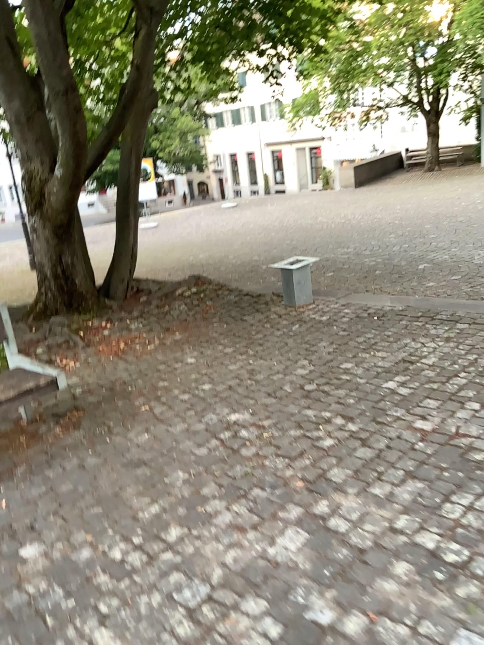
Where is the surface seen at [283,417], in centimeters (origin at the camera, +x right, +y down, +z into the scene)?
(23, 53, 327)

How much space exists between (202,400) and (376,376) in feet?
3.58

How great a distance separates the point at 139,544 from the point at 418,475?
120 cm

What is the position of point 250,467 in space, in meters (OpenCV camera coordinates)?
(0.04, 0.69, 2.80)

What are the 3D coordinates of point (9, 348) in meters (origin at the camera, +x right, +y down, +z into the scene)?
(-1.38, 0.15, 3.51)

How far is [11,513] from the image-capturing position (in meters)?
2.67

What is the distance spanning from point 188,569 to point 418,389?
1788mm

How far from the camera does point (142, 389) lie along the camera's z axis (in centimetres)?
394

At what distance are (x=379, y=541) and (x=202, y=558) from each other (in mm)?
658

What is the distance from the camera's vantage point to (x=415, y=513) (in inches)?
89.9

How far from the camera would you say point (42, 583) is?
2201 mm

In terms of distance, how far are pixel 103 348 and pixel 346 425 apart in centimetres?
254

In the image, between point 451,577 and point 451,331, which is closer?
point 451,577

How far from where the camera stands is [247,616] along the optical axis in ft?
6.28

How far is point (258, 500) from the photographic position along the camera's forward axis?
2.52 metres

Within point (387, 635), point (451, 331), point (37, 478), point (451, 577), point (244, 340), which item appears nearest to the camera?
point (387, 635)

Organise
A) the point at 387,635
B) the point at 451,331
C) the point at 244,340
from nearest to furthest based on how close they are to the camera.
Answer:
the point at 387,635, the point at 451,331, the point at 244,340

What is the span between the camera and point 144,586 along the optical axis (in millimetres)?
2111

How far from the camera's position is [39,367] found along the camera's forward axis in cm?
323

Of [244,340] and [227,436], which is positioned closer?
[227,436]

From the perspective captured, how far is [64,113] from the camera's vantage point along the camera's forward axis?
4.47 meters

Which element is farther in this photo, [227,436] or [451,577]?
[227,436]

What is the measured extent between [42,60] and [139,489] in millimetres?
3307
